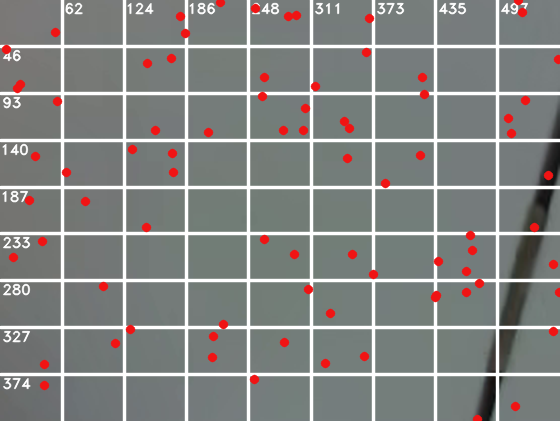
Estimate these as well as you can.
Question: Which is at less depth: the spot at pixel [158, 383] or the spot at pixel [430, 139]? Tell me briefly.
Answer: The spot at pixel [430, 139], by the look of it.

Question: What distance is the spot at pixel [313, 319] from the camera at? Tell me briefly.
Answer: Estimated at 34.9cm.

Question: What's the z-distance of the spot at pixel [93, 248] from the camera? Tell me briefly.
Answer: Looks like 38.1cm.

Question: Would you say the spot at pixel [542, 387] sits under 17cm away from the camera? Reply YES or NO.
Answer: NO

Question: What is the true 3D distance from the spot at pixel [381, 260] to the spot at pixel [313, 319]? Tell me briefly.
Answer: Approximately 2.9cm.

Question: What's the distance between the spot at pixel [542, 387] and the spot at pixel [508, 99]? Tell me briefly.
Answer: Close to 7.6cm.

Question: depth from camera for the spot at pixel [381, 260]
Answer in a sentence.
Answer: It's about 33.6cm away.

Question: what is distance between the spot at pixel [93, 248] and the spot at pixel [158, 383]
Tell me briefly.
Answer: Around 4.7cm.

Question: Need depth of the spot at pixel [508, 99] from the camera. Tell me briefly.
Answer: 31.2cm or so.

